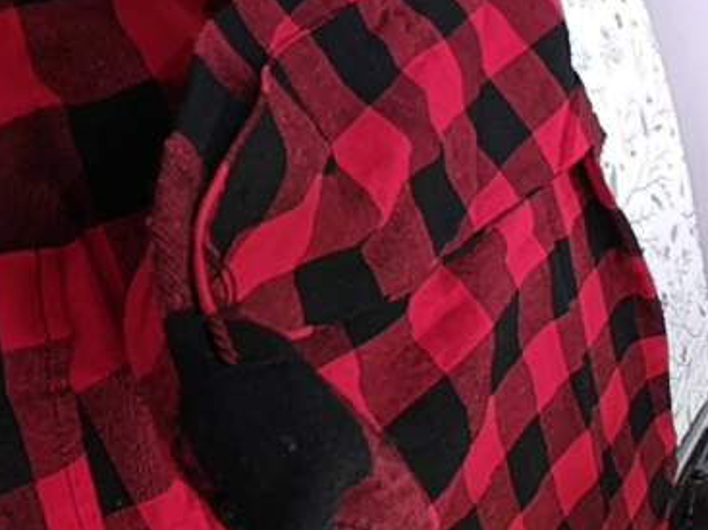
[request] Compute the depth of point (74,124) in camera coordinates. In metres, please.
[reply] 0.184
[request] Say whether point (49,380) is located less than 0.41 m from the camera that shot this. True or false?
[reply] true
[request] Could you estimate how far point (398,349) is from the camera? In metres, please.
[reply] 0.277
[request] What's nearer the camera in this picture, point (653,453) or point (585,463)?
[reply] point (585,463)
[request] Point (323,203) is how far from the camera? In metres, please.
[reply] 0.221
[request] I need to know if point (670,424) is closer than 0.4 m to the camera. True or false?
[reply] false
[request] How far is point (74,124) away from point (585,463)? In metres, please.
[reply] 0.361
